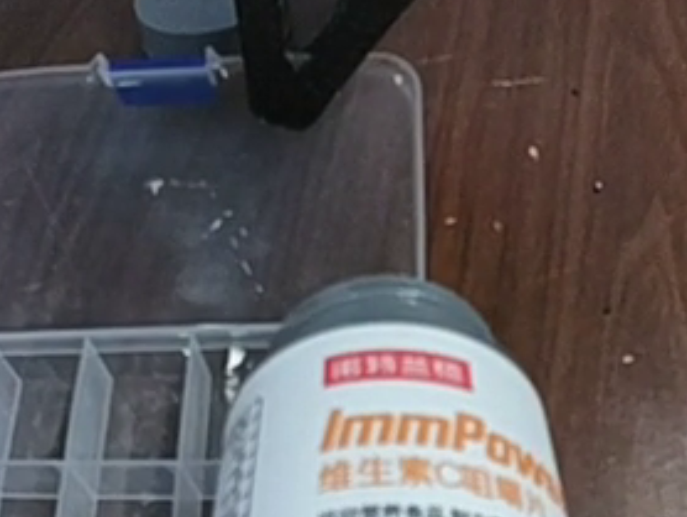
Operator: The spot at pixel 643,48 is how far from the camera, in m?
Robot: 0.27 m from the camera.
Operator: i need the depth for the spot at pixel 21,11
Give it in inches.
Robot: About 12 in.
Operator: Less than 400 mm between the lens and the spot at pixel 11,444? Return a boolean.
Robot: true
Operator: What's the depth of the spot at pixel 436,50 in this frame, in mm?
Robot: Depth: 266 mm.
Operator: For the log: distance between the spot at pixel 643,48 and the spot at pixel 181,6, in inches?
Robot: I get 6 in.
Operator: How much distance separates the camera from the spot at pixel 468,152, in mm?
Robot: 237 mm from the camera.
